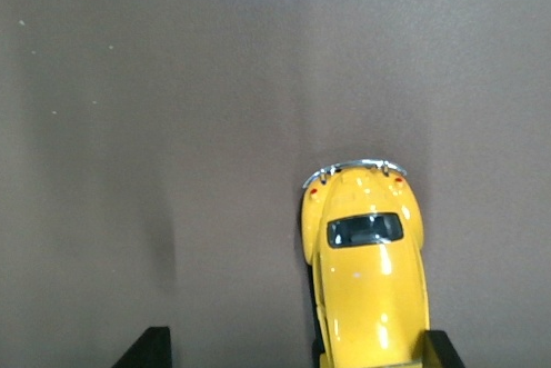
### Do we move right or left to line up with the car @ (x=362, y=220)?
Right.

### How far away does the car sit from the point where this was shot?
Approx. 152 millimeters.

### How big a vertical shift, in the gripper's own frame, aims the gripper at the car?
48 millimeters up.

